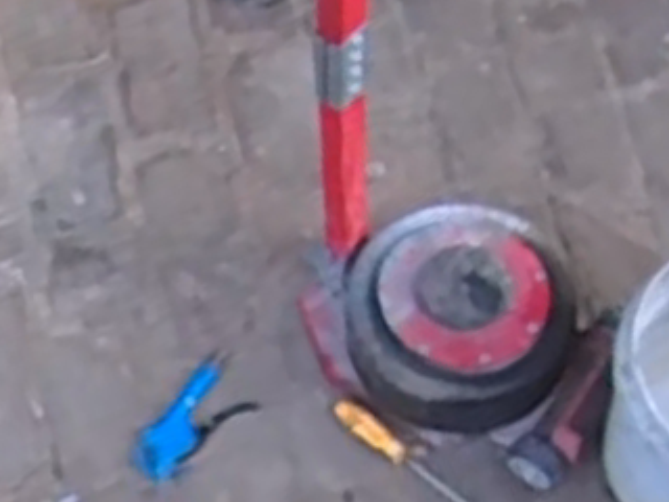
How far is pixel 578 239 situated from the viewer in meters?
1.68

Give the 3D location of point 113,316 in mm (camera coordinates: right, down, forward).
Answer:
(-248, 74, 1623)

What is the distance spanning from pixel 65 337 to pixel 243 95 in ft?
1.24

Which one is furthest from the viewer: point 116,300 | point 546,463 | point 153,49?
point 153,49

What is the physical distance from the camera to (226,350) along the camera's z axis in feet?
5.21

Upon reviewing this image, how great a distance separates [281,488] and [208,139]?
46.2 centimetres

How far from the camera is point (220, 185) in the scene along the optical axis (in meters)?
1.71

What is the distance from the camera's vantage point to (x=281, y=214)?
1685mm

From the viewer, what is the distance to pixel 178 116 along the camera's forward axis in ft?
5.78

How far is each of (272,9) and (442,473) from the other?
2.161 feet

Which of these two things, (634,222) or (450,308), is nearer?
(450,308)

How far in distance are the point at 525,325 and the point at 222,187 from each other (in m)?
0.43

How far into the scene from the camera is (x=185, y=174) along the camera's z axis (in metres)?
1.72

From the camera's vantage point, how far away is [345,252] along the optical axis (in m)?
1.56

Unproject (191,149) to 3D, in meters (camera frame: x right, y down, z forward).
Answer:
(-0.172, -0.122, 1.735)

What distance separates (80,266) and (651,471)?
2.264 ft

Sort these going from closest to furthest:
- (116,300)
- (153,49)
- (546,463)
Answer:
(546,463), (116,300), (153,49)

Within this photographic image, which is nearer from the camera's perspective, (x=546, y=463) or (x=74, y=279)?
(x=546, y=463)

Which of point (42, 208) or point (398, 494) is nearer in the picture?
point (398, 494)

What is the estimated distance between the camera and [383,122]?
1.76m

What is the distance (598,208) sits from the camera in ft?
5.58

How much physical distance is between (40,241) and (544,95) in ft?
2.09

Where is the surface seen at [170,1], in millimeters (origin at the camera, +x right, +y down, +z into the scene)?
(-209, -318, 1837)
